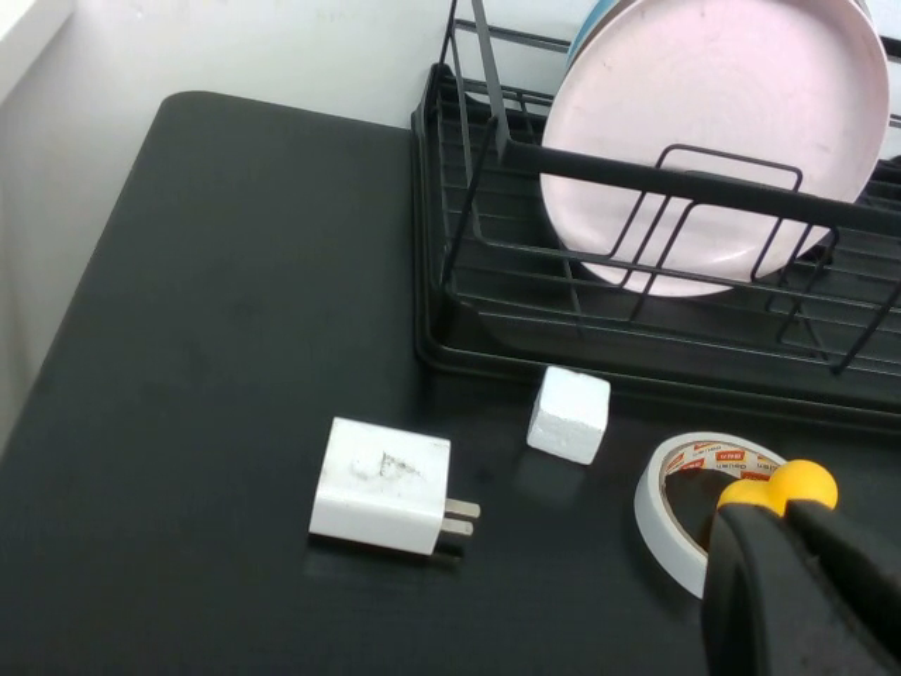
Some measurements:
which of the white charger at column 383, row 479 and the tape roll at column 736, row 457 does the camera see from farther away tape roll
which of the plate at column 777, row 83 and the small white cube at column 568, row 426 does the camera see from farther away plate
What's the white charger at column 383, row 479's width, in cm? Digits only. 7.2
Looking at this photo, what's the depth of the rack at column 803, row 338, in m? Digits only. 0.517
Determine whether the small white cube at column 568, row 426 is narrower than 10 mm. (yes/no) no
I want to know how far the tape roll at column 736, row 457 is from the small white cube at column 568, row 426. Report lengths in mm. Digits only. 91
